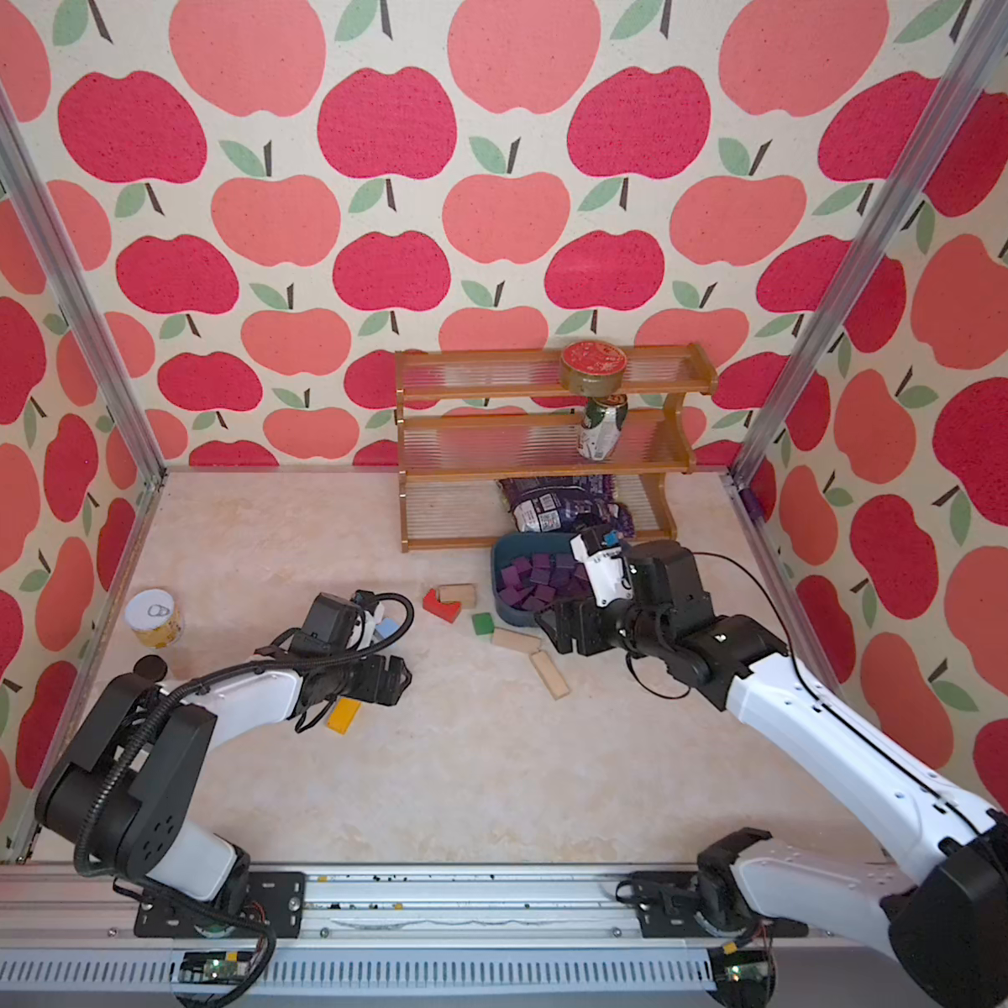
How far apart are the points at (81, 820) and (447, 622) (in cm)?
64.3
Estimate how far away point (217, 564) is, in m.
1.100
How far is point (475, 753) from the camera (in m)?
0.881
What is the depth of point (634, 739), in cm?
90.0
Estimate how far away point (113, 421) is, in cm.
113.5
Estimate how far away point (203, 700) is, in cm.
51.5
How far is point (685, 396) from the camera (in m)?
1.039
